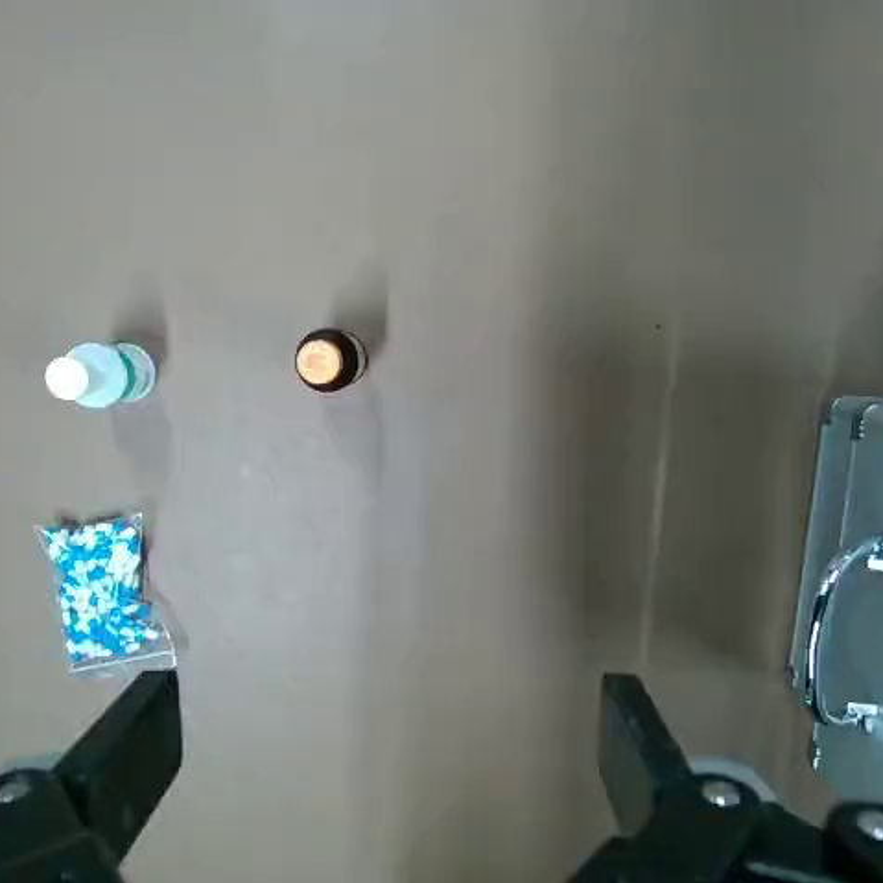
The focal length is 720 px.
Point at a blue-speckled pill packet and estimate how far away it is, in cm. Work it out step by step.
Location: (111, 631)
Edges: (90, 525), (125, 672)
Size in pixels = √((125 − 90)² + (672 − 525)²) = 151 px
True size ≈ 13.1 cm
Depth = focal length × true size / size in pixels = 720 × 13.1 / 151 = 62.5 cm
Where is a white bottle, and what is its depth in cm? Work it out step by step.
Location: (94, 376)
Edges: (100, 343), (100, 408)
Size in pixels = 408 − 343 = 65 px
True size ≈ 4.6 cm
Depth = focal length × true size / size in pixels = 720 × 4.6 / 65 = 51.0 cm
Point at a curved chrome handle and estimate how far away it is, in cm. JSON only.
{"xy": [878, 552], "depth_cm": 39.5}
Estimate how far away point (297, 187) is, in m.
0.549
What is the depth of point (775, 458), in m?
0.575
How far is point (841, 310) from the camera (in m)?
0.557
